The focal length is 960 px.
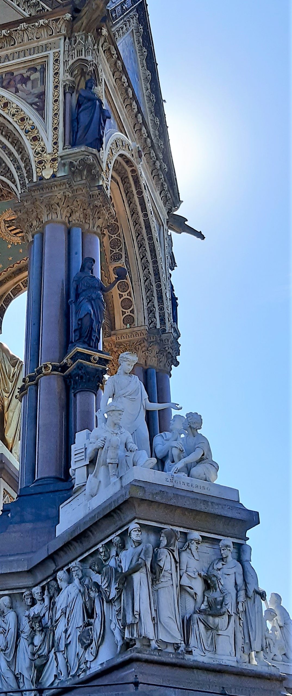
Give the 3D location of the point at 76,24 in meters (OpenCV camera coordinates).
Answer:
(-1.16, -5.40, 16.03)

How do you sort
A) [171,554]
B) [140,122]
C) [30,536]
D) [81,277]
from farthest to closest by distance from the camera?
1. [140,122]
2. [81,277]
3. [30,536]
4. [171,554]

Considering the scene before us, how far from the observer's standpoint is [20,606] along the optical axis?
35.8ft

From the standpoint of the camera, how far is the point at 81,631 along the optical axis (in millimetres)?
9484

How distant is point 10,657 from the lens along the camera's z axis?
10602 millimetres

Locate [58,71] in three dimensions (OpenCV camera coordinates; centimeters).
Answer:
(-144, -456, 1580)

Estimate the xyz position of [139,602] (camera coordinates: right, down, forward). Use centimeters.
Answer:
(-6, 231, 870)

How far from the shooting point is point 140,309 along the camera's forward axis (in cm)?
1859

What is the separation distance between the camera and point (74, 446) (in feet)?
36.6

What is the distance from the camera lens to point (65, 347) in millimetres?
13500

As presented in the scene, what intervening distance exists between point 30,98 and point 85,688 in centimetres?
1006

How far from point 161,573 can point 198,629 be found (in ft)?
2.17

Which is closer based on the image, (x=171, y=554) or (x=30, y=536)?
(x=171, y=554)

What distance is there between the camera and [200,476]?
10227 mm

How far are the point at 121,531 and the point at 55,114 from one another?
326 inches

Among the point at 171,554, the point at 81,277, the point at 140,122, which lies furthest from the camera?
the point at 140,122

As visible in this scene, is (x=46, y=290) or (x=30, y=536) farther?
(x=46, y=290)

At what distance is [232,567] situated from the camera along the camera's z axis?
9641 millimetres

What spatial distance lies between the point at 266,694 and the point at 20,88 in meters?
10.7

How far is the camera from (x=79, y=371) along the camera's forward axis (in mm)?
12953

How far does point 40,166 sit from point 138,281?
456 centimetres

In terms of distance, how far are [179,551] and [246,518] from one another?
94 centimetres

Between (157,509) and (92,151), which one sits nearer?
(157,509)
